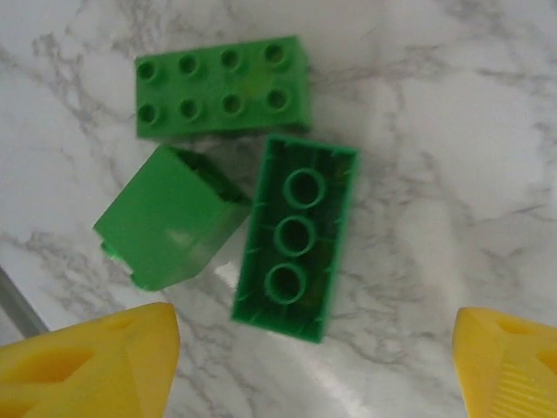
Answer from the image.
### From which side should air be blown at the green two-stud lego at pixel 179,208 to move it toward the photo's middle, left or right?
left

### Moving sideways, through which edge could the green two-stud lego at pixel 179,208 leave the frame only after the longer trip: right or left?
right

